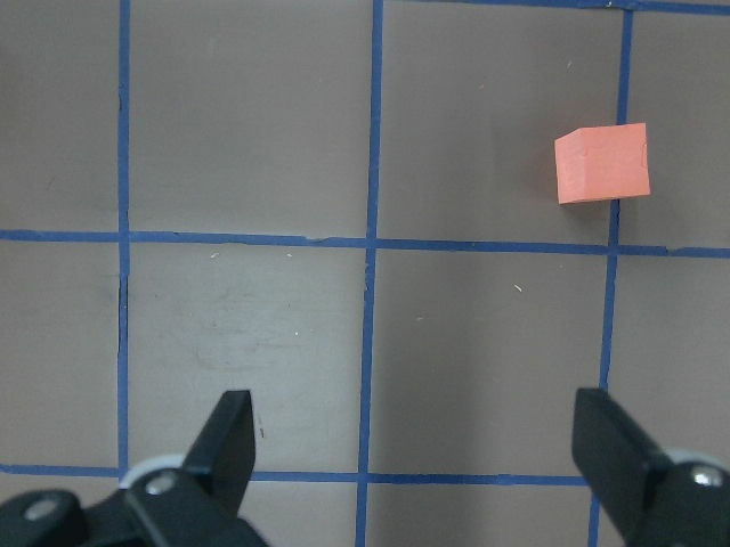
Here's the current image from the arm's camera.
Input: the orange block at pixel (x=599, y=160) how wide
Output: Probably around 3.0 in.
